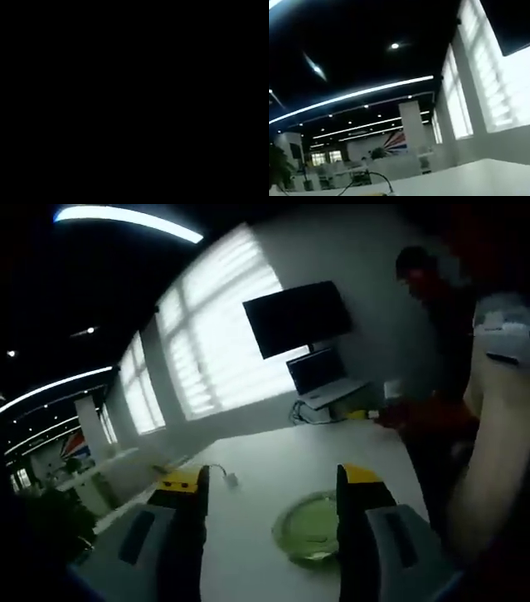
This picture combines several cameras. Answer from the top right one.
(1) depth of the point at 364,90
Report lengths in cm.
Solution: about 444.4 centimetres
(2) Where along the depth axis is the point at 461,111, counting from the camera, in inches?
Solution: about 125.2 inches
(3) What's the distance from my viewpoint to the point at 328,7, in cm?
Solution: about 215.0 centimetres
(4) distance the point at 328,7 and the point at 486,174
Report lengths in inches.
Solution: about 105.1 inches
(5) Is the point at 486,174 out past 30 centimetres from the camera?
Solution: yep
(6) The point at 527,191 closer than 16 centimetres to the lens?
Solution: nope
